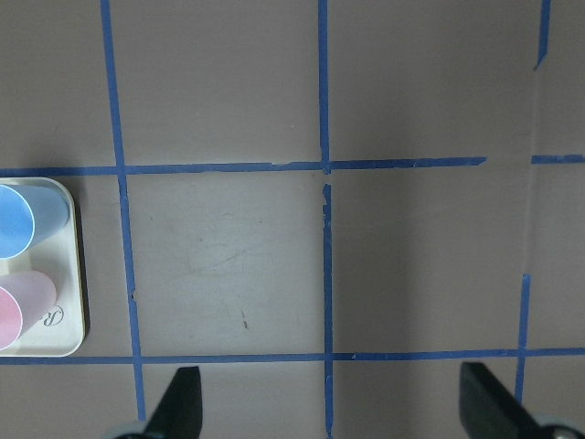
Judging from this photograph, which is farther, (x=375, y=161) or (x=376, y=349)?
(x=376, y=349)

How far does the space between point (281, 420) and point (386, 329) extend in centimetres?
18.0

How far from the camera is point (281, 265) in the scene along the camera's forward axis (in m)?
0.514

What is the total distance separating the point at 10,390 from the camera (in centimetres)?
54.5

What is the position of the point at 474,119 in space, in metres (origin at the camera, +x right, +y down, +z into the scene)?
(0.205, -0.116, 0.483)

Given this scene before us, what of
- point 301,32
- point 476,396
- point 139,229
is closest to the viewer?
point 476,396

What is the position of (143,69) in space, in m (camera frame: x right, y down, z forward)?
(-0.170, -0.171, 0.477)

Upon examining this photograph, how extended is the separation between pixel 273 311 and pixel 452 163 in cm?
27.6

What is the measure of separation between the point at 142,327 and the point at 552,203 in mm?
518

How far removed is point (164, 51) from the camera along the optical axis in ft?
1.555

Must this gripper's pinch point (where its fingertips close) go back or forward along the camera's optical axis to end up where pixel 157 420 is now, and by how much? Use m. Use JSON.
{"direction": "back", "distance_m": 0.048}

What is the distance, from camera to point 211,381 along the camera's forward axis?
0.540 metres

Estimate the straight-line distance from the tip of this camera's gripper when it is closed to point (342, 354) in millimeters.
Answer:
390

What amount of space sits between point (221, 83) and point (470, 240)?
34.4 centimetres

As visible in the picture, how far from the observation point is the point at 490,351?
1.736 ft

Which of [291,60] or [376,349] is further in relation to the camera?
[376,349]

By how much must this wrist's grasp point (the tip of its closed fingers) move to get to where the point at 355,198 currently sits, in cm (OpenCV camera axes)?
(5.8, -8.4, 33.9)

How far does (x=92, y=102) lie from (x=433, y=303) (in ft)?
1.530

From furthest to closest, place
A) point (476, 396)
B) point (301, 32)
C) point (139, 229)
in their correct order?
point (139, 229)
point (301, 32)
point (476, 396)

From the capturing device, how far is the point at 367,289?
0.518 meters

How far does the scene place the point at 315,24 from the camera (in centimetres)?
46.7

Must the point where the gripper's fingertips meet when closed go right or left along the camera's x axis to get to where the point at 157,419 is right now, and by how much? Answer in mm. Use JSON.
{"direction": "left", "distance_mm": 49}

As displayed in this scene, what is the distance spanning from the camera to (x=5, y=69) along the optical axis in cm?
47.8

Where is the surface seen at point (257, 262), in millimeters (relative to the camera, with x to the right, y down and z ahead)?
(-46, 49, 513)

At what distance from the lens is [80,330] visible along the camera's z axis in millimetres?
523

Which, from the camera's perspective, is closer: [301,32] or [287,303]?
[301,32]

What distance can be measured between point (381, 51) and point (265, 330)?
0.355m
